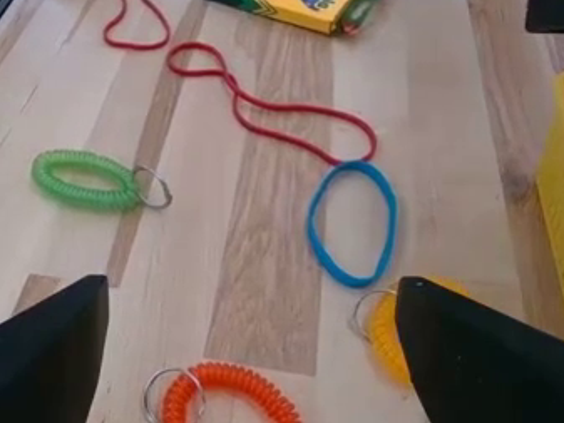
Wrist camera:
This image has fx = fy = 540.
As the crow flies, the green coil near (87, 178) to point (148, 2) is 16.6 cm.
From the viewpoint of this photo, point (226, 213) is 27.0 cm away.
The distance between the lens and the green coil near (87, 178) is 27.4 cm.
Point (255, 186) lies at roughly 28.2 cm from the camera.
